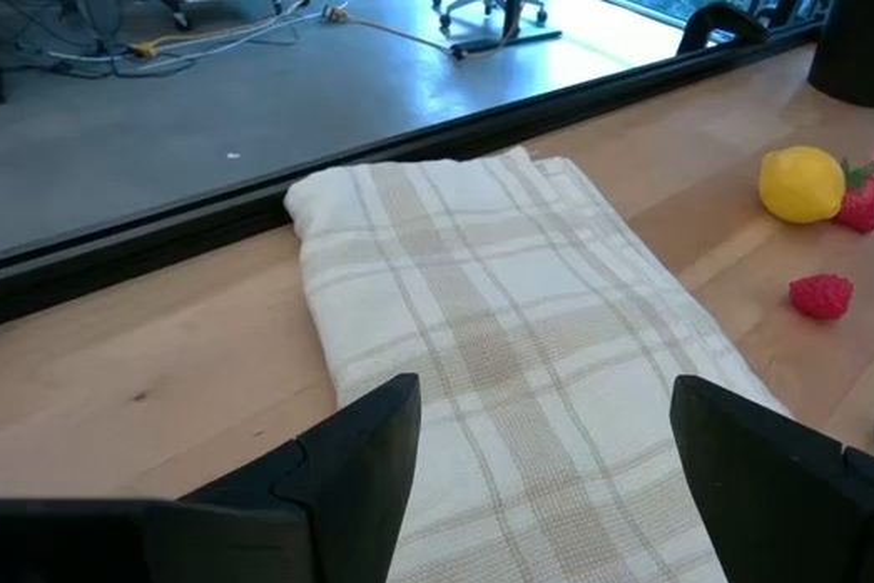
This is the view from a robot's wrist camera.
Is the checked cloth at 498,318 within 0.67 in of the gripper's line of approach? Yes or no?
no
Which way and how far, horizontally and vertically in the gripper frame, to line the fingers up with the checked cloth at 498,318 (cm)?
0.5 cm to the left / 3.0 cm down
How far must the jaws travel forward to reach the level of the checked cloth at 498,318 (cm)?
12.1 cm
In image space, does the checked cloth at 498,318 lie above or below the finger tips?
above
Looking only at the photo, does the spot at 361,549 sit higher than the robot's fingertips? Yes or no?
no
